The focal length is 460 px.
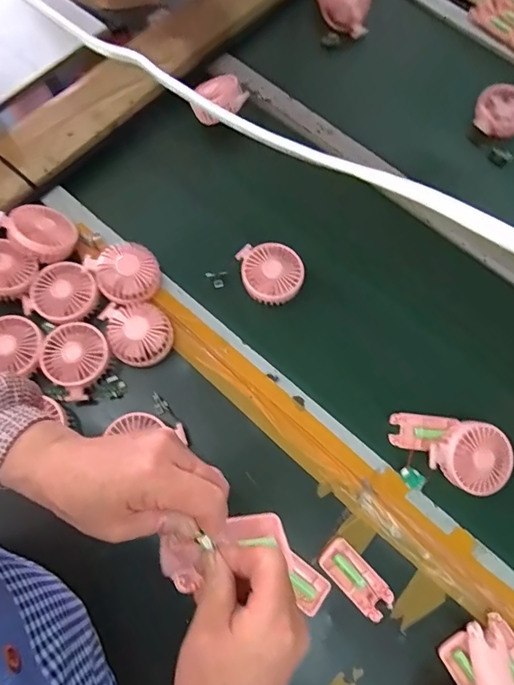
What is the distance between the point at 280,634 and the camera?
23.1 centimetres

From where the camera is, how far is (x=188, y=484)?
0.260 m

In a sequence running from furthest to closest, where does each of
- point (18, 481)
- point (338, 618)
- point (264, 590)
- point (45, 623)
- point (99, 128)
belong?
1. point (99, 128)
2. point (338, 618)
3. point (45, 623)
4. point (18, 481)
5. point (264, 590)

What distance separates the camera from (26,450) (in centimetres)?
28.1

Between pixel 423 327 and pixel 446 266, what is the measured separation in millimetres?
113

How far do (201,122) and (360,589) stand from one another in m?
0.775

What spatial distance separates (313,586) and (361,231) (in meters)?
0.589

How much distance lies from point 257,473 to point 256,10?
889mm

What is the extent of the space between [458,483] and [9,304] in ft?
2.204

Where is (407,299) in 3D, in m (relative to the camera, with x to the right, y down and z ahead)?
(0.272, -0.078, 0.822)

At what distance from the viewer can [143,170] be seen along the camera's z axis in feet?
2.728

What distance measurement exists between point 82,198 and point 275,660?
78.3cm

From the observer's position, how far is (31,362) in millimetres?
628

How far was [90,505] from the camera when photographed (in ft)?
0.854

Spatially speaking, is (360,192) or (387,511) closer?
(387,511)

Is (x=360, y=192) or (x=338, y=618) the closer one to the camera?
(x=338, y=618)

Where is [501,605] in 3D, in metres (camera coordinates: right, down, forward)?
(0.302, 0.325, 0.565)

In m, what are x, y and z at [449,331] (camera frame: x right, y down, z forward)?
(0.337, -0.020, 0.801)

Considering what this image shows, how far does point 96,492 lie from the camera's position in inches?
10.20

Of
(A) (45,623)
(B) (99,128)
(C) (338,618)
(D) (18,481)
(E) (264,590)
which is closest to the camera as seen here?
(E) (264,590)

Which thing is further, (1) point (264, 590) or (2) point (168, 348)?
(2) point (168, 348)

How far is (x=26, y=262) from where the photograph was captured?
2.185 ft

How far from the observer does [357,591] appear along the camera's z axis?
1.900 ft
